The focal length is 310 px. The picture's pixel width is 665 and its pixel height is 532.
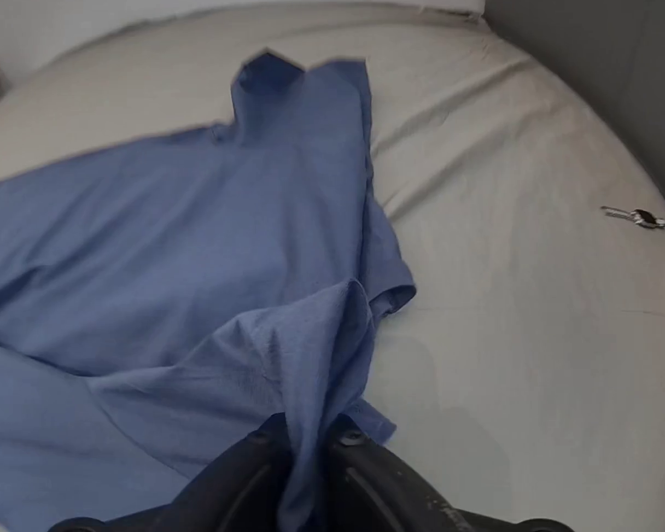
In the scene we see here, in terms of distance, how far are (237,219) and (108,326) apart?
0.375ft

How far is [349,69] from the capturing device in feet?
1.065

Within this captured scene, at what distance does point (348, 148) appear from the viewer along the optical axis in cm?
25.1

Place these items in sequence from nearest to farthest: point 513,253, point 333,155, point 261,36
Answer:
point 513,253 < point 333,155 < point 261,36

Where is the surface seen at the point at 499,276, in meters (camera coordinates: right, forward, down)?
(0.118, 0.199, 0.006)

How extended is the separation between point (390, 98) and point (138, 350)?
36.5cm

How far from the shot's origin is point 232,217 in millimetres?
213

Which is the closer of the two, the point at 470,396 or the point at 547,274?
the point at 470,396

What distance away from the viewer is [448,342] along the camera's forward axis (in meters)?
0.172

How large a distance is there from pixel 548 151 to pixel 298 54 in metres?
0.404

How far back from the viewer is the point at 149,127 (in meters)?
0.316

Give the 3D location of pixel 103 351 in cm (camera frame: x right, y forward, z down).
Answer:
(-14.1, 15.3, 5.1)

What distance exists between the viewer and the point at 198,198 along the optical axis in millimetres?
225

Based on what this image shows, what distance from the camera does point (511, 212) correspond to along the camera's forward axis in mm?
235

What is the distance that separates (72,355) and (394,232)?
23.7 cm

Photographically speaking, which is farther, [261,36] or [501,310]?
[261,36]

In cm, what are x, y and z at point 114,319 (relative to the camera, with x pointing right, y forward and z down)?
(-13.7, 16.2, 3.2)

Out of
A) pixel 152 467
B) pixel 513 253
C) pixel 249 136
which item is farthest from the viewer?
pixel 249 136

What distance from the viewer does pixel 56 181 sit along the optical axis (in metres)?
0.267

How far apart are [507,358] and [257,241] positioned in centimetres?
17.4

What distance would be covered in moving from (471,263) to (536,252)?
6.5cm

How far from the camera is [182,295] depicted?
17.1 cm

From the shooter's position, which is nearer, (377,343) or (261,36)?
(377,343)
